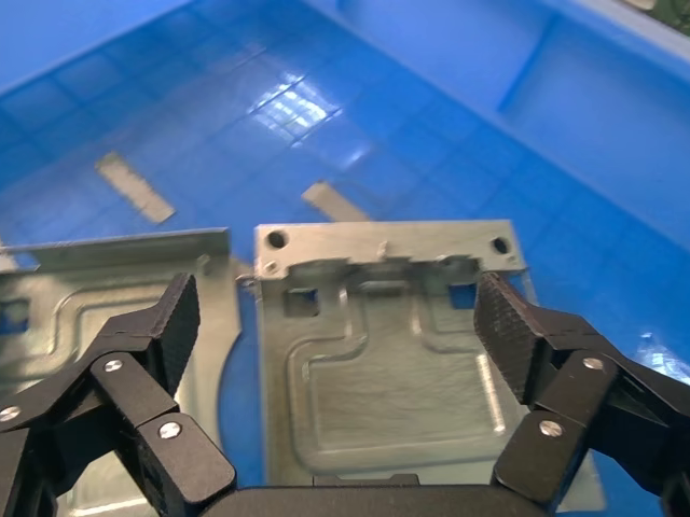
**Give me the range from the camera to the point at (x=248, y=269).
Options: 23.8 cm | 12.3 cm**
23.8 cm

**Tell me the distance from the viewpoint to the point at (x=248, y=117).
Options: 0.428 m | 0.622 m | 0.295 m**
0.295 m

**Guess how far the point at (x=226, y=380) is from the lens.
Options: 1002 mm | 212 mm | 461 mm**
212 mm

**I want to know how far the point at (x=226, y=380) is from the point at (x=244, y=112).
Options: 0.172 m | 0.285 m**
0.172 m

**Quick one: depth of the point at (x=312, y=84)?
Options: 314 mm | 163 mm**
314 mm

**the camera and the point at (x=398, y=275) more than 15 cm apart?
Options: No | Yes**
Yes

